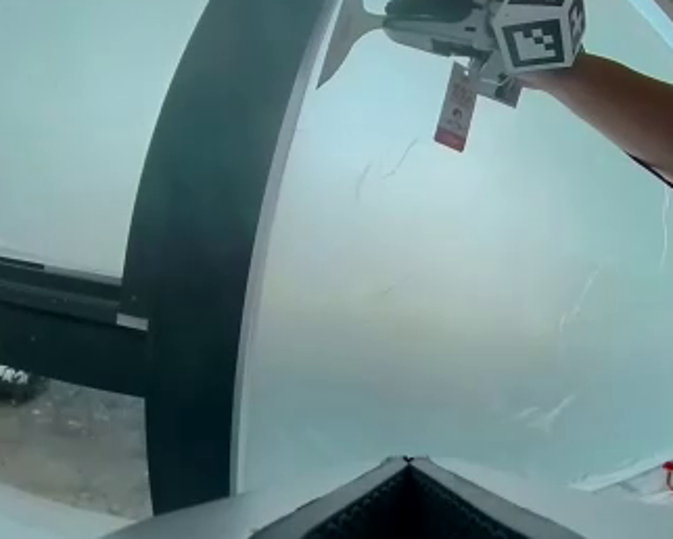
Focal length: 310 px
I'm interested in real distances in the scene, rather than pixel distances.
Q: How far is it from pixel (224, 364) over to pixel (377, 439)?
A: 25.5 centimeters
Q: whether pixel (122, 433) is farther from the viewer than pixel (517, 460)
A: no
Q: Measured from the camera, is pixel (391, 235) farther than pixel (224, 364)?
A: yes
